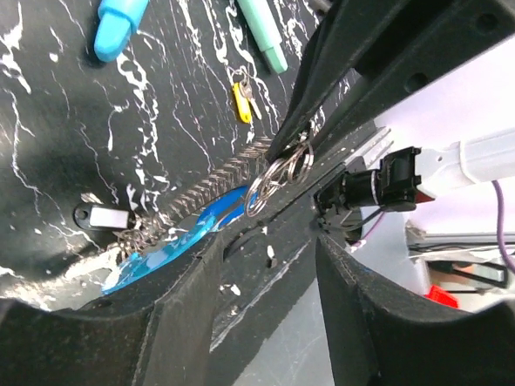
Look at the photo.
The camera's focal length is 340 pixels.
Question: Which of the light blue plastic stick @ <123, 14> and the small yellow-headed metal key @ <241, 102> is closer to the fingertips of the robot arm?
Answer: light blue plastic stick

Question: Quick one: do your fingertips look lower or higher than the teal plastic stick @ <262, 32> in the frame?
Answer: lower

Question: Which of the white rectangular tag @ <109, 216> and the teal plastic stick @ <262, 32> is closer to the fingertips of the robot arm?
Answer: white rectangular tag

